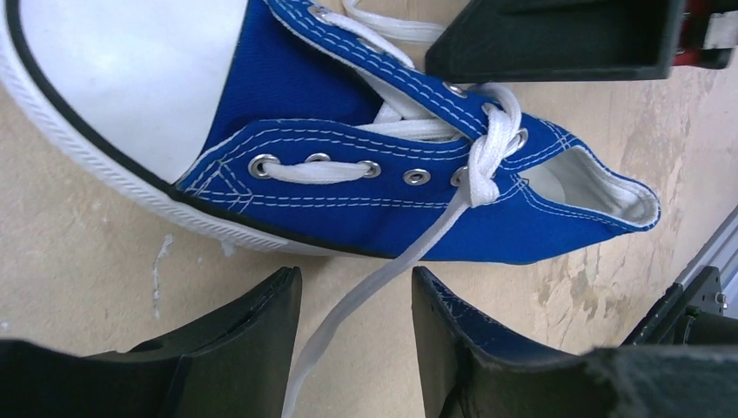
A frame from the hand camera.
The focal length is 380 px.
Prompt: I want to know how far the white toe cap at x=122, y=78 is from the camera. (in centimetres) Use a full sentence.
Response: The white toe cap at x=122, y=78 sits 9.8 cm from the camera.

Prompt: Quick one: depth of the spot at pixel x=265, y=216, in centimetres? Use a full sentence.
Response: From the viewpoint of this photo, the spot at pixel x=265, y=216 is 12.7 cm away.

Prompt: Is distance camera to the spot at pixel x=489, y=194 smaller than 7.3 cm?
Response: No

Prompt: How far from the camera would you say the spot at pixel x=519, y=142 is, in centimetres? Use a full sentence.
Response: From the lens, the spot at pixel x=519, y=142 is about 13.4 cm away.

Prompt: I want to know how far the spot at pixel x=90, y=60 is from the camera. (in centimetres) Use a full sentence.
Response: The estimated depth of the spot at pixel x=90, y=60 from the camera is 9.4 cm.

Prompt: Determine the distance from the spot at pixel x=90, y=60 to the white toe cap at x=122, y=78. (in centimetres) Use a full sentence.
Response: The 3D distance between the spot at pixel x=90, y=60 and the white toe cap at x=122, y=78 comes to 0.7 cm.

